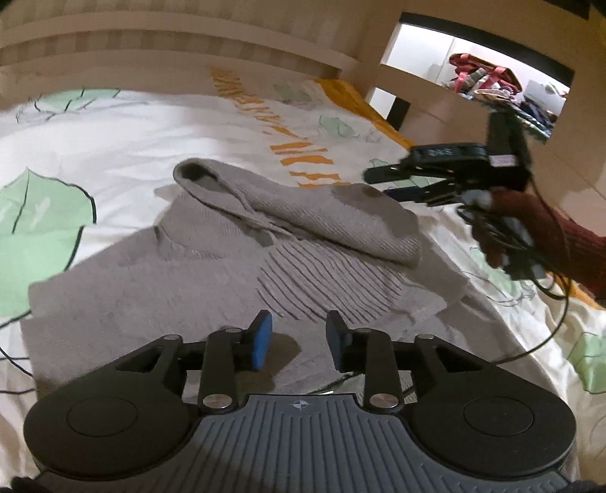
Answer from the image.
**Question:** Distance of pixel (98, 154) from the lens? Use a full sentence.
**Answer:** Relative to the camera, pixel (98, 154) sits at a depth of 29.0 centimeters.

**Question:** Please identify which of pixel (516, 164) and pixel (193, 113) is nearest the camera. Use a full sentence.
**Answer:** Looking at pixel (516, 164) and pixel (193, 113), the camera sits closer to pixel (516, 164).

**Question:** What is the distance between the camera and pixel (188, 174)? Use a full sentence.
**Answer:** The camera's distance to pixel (188, 174) comes out to 24.7 centimeters.

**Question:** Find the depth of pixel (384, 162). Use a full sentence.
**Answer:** Measured from the camera, pixel (384, 162) is 55.4 centimeters away.

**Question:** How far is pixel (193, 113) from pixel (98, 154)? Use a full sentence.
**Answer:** The distance separating pixel (193, 113) and pixel (98, 154) is roughly 19.2 centimeters.

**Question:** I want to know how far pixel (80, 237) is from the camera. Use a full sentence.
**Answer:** Pixel (80, 237) lies at roughly 18.5 centimeters from the camera.

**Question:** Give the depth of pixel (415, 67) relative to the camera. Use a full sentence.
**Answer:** From the lens, pixel (415, 67) is about 116.9 centimeters away.

